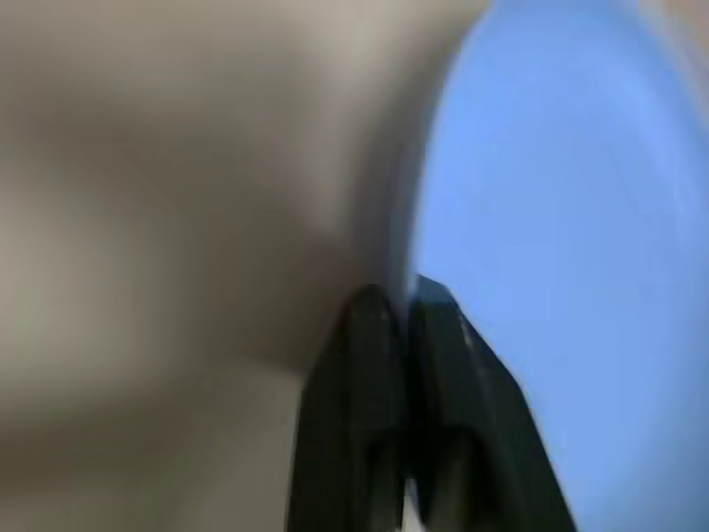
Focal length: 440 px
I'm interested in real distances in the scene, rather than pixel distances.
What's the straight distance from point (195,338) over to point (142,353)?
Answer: about 1.0cm
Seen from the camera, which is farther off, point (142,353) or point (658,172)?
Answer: point (658,172)
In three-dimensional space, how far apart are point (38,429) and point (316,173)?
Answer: about 7.4cm
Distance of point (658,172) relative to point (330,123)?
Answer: about 15.1cm
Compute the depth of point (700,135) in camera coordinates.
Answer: about 18.1cm
